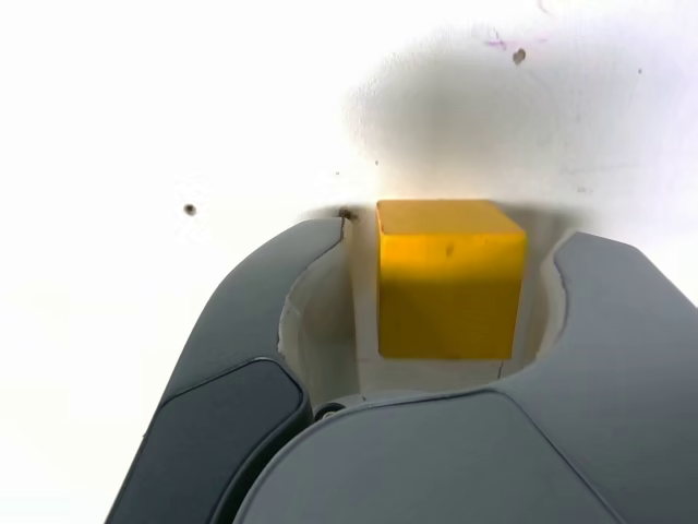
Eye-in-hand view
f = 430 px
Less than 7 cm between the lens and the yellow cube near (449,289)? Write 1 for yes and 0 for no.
0
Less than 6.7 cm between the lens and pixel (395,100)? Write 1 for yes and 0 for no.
0
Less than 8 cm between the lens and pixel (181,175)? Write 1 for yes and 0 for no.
0
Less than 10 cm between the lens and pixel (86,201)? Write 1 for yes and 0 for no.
0
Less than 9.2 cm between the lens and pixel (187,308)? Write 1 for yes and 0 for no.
0
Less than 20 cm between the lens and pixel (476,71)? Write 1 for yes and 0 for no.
1
